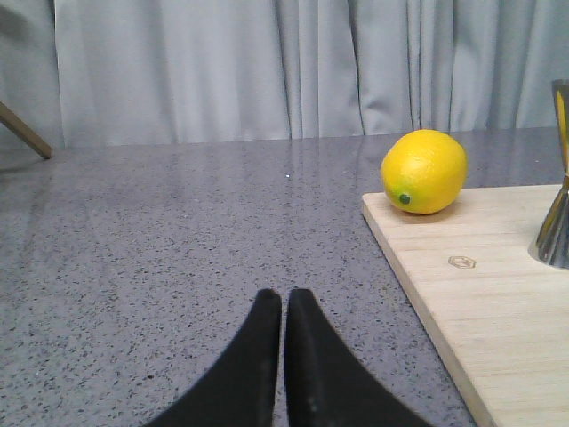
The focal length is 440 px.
From the camera's view, which side of the jigger, left or right, is farther from the gripper? Answer: right
Setting something down next to the lemon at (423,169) but not between the jigger and the lemon, which side of the lemon should it go, right or left? Answer: left
The lemon lands on which side, left or right, if the image is flipped side-to-side? Answer: left
